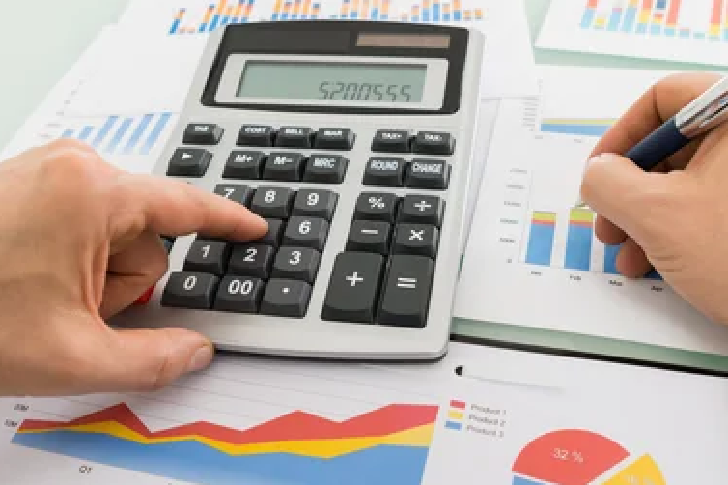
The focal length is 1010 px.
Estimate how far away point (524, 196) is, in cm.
51.0
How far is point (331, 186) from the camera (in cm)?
47.3
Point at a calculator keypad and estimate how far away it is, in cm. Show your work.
Position in the image: (306, 223)
Endpoints: (190, 246), (441, 219)
Apparent size = √((441 − 190)² + (246 − 219)²) = 252 px
True size ≈ 11.2 cm
Distance from the camera = focal length × true size ÷ apparent size = 1010 × 11.2 ÷ 252 = 44.9 cm
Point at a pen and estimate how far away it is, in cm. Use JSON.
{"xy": [725, 99], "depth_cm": 42.4}
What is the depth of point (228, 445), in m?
0.41
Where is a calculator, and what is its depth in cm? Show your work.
Position in the image: (327, 188)
Endpoints: (269, 350), (385, 22)
Apparent size = √((385 − 269)² + (350 − 22)²) = 348 px
True size ≈ 16.3 cm
Distance from the camera = focal length × true size ÷ apparent size = 1010 × 16.3 ÷ 348 = 47.3 cm
